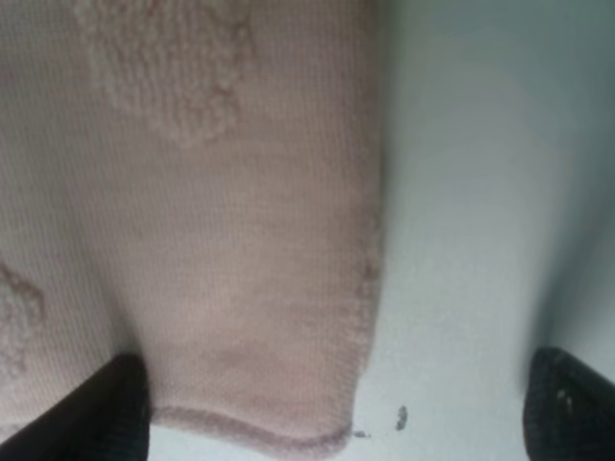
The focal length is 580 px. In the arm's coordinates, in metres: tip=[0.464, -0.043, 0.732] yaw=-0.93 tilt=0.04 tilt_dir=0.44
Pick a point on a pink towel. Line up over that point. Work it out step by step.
Pink towel: pixel (190, 158)
Spot straight below the gripper: (329, 375)
Error right in the image ≈ -0.026 m
Error up in the image ≈ 0.048 m
Image right, in the arm's axes = (cos(yaw), sin(yaw)) = (cos(-0.93), sin(-0.93)) = (0.598, -0.802)
Image up, in the arm's axes = (-sin(yaw), cos(yaw)) = (0.802, 0.598)
Move = error right × image right + error up × image up = -0.026 × (0.598, -0.802) + 0.048 × (0.802, 0.598) = (0.023, 0.050) m
New position = tip + move = (0.464, -0.043) + (0.023, 0.050) = (0.487, 0.007) m
Distance to move = √(0.023² + 0.050²) = 0.055 m
Already lined up (within 0.02 m)? 0.055 ≥ 0.02, so no
